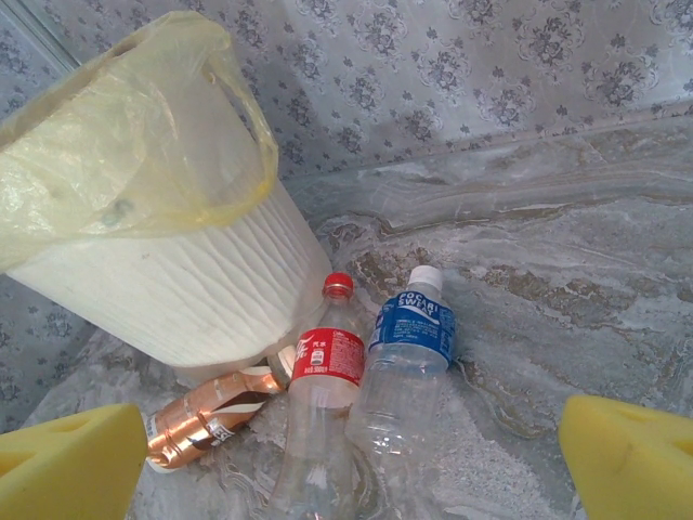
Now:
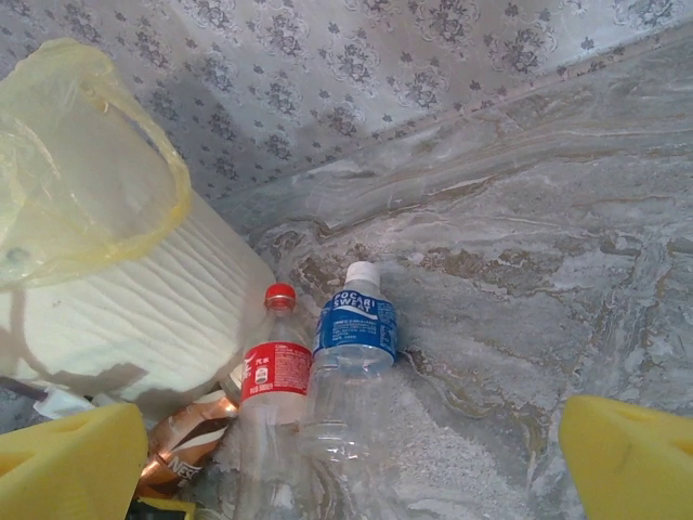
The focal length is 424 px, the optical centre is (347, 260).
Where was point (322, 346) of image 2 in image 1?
[381, 340]
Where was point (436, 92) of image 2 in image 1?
[521, 111]
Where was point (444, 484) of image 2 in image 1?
[483, 495]
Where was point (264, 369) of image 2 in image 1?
[320, 353]
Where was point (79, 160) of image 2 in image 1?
[193, 127]
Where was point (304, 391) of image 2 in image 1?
[357, 380]
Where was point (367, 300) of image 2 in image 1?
[431, 304]
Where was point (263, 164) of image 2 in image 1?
[331, 154]
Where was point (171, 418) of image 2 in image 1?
[217, 381]
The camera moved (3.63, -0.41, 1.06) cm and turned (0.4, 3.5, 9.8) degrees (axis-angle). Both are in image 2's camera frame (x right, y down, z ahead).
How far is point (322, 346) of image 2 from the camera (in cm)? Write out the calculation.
Same point in image 1: (381, 340)
Lens distortion: small
With the camera's turn undone = (381, 340) rotated by (-0.4, -3.5, -9.8) degrees = (369, 338)
Disparity in x = 369 - 322 = 47 px
Pixels from centre = 369 - 347 = 22 px
Depth = (focal length * move right - pixels from centre * move ahead) / disparity = (424 * 3.63 - 22 * 1.06) / 47 = (1539.12 - 23.32) / 47 = 1515.8 / 47 = 32.3 cm
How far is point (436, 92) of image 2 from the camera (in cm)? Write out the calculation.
Same point in image 1: (521, 111)
Lens distortion: small
With the camera's turn undone = (521, 111) rotated by (-0.4, -3.5, -9.8) degrees = (464, 93)
Disparity in x = 464 - 436 = 28 px
Pixels from centre = 464 - 347 = 117 px
Depth = (focal length * move right - pixels from centre * move ahead) / disparity = (424 * 3.63 - 117 * 1.06) / 28 = (1539.12 - 124.02) / 28 = 1415.1 / 28 = 50.5 cm
